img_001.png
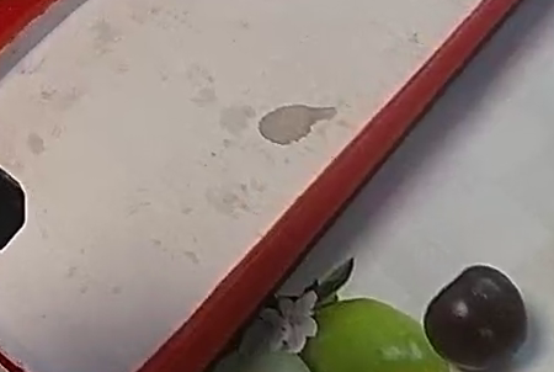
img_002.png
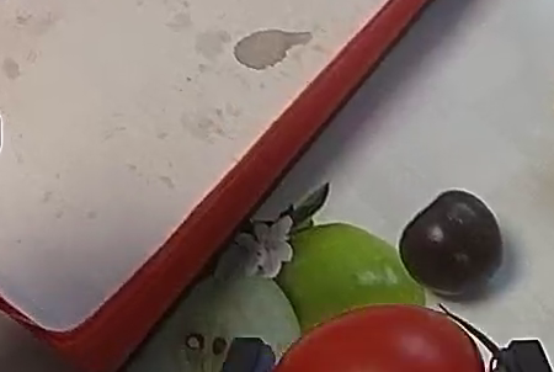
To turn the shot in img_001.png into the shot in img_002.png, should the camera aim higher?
no
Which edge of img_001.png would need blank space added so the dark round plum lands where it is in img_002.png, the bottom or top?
bottom
